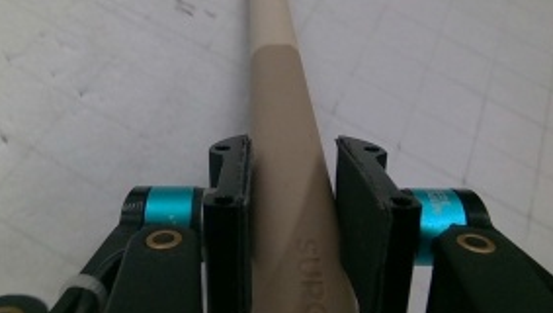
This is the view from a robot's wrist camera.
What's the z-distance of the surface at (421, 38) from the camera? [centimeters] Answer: approximately 16.8 centimetres
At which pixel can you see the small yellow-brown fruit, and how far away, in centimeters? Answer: The camera can't see the small yellow-brown fruit from here.
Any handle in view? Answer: yes
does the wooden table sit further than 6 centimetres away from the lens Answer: I don't see the wooden table anywhere in the frame.
